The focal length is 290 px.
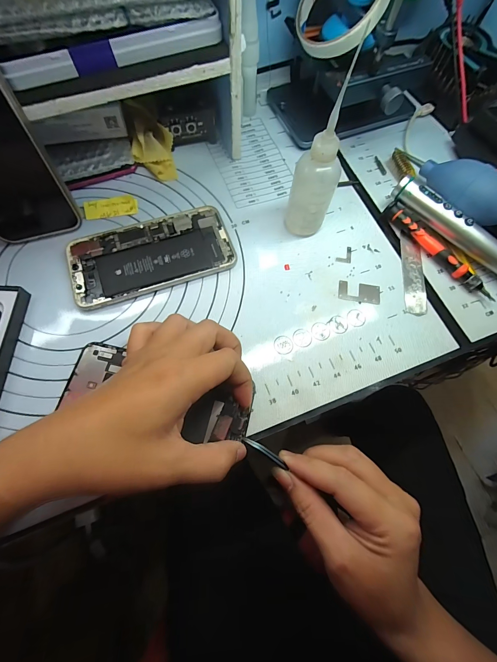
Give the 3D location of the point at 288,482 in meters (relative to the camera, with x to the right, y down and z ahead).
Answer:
(0.031, 0.115, 0.220)

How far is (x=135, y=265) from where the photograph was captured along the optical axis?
26.8cm

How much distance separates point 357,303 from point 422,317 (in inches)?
2.37

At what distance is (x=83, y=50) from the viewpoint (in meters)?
0.208

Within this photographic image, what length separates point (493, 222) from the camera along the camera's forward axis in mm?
265

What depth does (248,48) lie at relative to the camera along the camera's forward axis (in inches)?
11.44

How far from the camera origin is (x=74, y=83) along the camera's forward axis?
0.219 meters

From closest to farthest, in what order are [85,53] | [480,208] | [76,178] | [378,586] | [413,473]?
[378,586]
[85,53]
[480,208]
[76,178]
[413,473]

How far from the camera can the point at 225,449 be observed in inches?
7.58

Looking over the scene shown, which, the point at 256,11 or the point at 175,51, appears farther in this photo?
the point at 256,11

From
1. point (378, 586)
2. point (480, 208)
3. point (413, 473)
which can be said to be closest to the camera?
point (378, 586)

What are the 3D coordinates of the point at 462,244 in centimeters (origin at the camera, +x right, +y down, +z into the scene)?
(20.3, -8.2, 27.6)

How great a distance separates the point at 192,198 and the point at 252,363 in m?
0.186

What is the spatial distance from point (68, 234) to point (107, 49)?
14.8 cm

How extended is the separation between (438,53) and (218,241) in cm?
34.6

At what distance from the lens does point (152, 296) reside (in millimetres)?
264

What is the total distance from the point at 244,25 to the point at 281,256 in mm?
220

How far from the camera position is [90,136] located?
11.57 inches

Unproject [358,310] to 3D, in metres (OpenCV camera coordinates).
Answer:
(0.100, -0.019, 0.265)

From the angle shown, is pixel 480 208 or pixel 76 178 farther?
pixel 76 178

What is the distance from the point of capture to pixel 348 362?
0.249 metres

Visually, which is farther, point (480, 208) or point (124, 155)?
point (124, 155)

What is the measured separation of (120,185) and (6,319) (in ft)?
0.567
